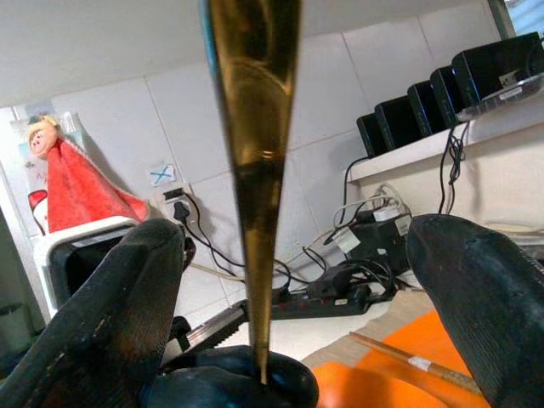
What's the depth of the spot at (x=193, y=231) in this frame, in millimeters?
Somewhere near 798 millimeters.

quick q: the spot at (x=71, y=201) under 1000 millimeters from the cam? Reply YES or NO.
YES.

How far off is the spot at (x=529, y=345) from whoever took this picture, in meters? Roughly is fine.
Around 0.06 meters.

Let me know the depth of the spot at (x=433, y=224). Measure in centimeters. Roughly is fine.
It's about 9 centimeters away.

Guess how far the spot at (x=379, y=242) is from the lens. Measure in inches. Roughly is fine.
The camera is 27 inches from the spot at (x=379, y=242).

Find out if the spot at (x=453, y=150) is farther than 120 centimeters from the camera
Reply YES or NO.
NO.

